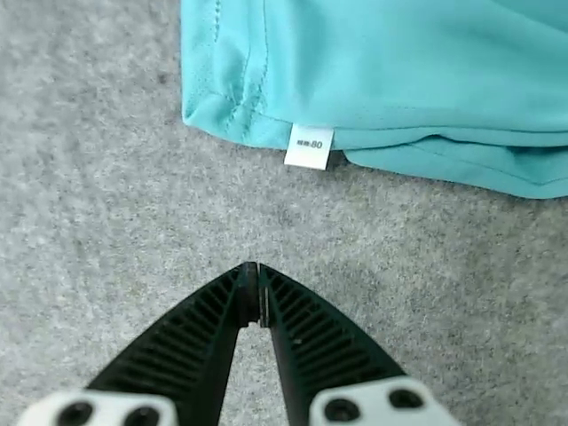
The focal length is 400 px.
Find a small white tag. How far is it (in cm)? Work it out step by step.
Pixel: (310, 147)
Endpoints: (288, 143), (329, 150)
Size in pixels = √((329 − 288)² + (150 − 143)²) = 42 px
Actual size ≈ 1.4 cm
Depth = focal length × actual size ÷ size in pixels = 400 × 1.4 ÷ 42 = 13.3 cm
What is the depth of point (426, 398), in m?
0.074
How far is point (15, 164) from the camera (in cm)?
16.5
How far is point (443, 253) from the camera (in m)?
0.174
